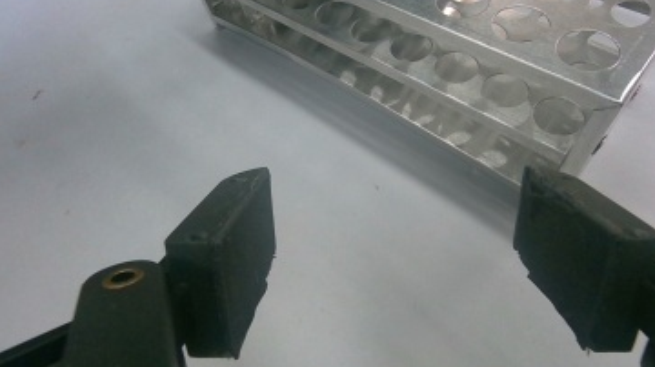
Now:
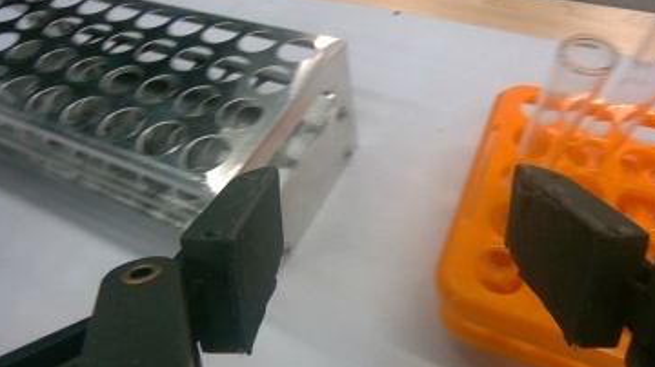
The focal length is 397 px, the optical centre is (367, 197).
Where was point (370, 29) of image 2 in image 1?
out of view
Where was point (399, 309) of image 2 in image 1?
out of view
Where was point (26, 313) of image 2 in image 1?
[277, 195]
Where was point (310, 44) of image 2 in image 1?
out of view
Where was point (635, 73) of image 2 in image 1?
out of view
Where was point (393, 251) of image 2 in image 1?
out of view
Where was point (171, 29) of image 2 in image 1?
out of view
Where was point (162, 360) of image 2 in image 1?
on the gripper
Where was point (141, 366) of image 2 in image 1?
on the gripper
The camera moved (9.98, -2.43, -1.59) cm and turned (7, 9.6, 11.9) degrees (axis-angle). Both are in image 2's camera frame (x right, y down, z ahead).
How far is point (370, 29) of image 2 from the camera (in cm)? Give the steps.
In image 1: out of view, so can't triangulate
Depth by eye: about 32.4 cm
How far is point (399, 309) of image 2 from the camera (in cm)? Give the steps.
In image 1: out of view, so can't triangulate
Depth by eye: about 18.6 cm
